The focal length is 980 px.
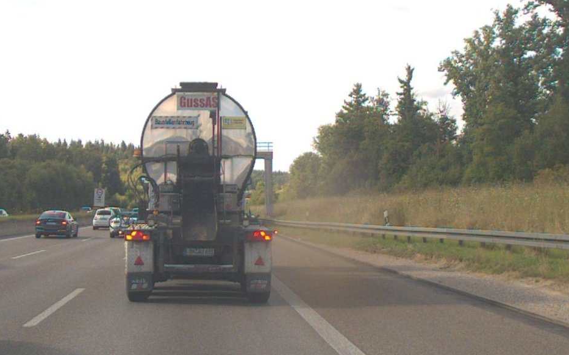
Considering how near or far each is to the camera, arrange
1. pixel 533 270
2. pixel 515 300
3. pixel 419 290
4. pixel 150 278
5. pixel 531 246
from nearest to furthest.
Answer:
pixel 150 278
pixel 515 300
pixel 419 290
pixel 533 270
pixel 531 246

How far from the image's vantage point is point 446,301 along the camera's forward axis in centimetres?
1696

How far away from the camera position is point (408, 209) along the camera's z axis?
159 feet

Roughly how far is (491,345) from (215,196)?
6239mm

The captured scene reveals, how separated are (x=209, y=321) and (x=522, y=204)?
25.1 m

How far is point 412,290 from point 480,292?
4.28 feet

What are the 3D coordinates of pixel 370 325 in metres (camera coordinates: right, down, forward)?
(1.15, 1.90, 13.31)

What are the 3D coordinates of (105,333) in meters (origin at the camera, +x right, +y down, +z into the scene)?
(-2.25, 1.86, 12.17)

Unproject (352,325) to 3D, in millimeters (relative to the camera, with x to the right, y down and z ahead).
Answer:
(899, 1889, 13208)

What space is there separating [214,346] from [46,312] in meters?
4.35

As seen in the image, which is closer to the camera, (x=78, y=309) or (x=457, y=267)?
(x=78, y=309)

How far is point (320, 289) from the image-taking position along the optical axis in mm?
19126

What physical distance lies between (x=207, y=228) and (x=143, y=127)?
1932 millimetres

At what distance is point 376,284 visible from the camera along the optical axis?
20807mm

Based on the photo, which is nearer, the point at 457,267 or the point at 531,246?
the point at 531,246

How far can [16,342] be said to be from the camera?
36.3 ft

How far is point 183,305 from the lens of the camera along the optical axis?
15740 mm

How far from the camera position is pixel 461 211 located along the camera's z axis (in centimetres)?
3936

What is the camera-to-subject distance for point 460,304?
647 inches

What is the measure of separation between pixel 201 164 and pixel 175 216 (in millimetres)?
995

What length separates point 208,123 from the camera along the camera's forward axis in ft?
54.5

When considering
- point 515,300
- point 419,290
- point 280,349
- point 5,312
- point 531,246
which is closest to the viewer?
point 280,349
